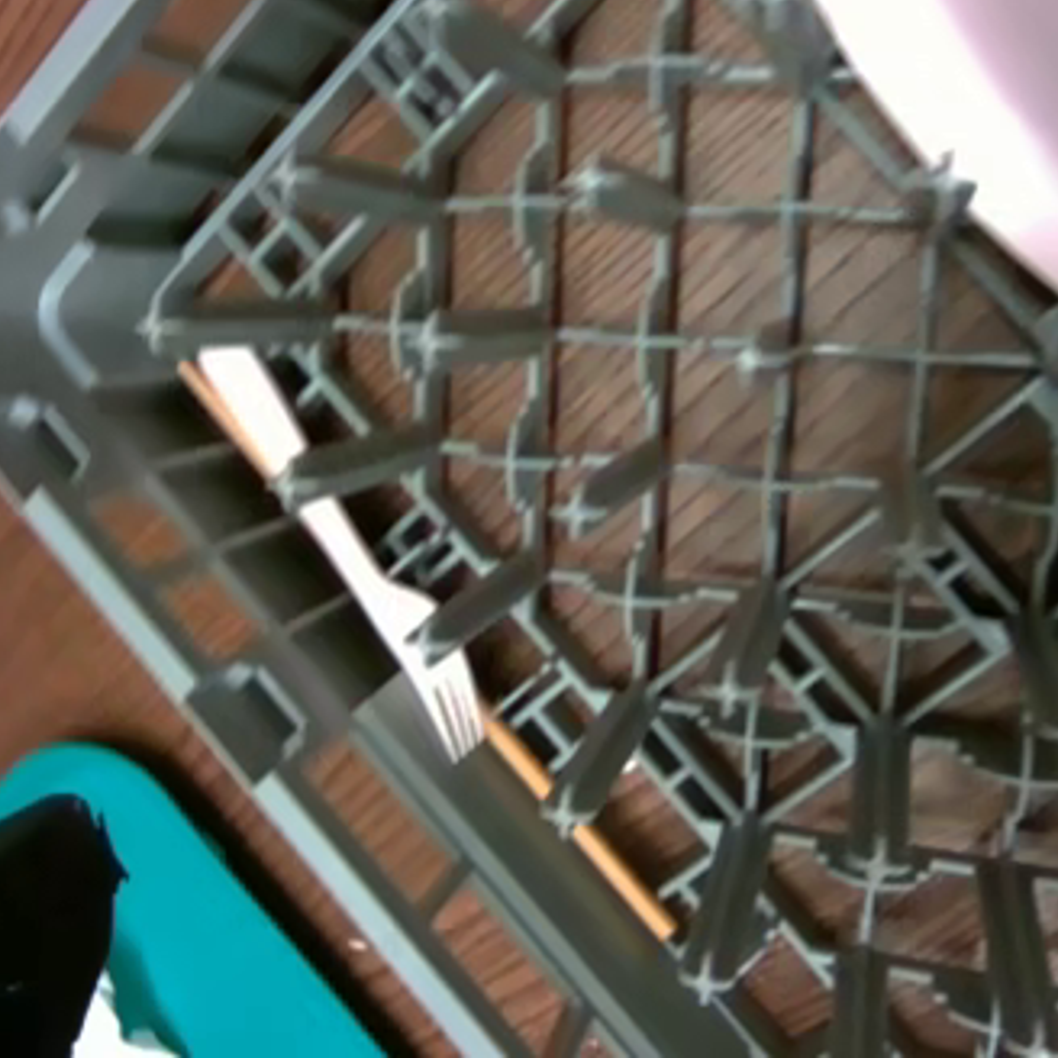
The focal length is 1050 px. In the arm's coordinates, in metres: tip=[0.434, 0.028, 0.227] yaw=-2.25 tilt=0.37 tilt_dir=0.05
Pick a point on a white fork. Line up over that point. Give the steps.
White fork: pixel (243, 385)
Spot straight below the gripper: (793, 478)
Gap right in the image ~ -0.174 m
Gap up in the image ~ 0.025 m
Image right, in the arm's axes = (cos(yaw), sin(yaw)) = (cos(-2.25), sin(-2.25)) = (-0.628, -0.778)
Image up, in the arm's axes = (-sin(yaw), cos(yaw)) = (0.778, -0.628)
Move = gap right * image right + gap up * image up = -0.174 * (-0.628, -0.778) + 0.025 * (0.778, -0.628) = (0.129, 0.120) m
New position = tip + move = (0.434, 0.028) + (0.129, 0.120) = (0.563, 0.148) m
Distance to move = sqrt(0.129**2 + 0.120**2) = 0.176 m
Lined up before the move (within 0.02 m)? 0.176 >= 0.02, so no
